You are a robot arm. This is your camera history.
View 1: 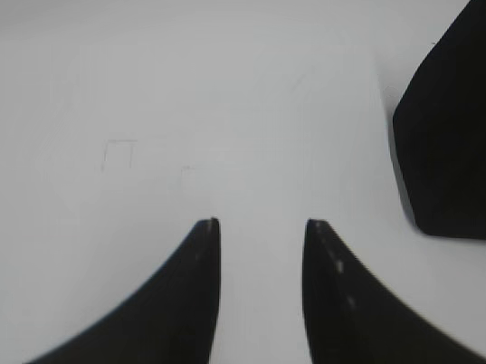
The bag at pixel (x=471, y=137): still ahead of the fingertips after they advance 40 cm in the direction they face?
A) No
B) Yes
A

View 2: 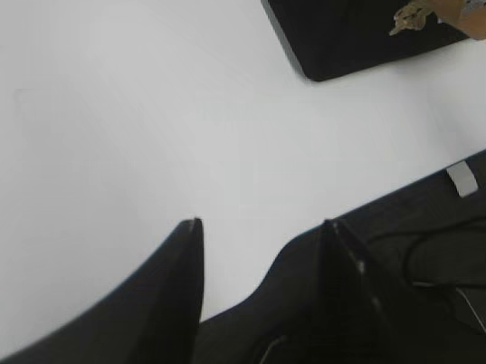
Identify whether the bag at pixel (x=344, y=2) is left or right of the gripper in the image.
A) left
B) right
B

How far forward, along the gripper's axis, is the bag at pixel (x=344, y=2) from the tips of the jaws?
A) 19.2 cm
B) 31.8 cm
A

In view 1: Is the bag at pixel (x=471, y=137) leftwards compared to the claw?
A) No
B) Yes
A

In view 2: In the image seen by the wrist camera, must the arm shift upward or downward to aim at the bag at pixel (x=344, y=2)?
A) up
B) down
A

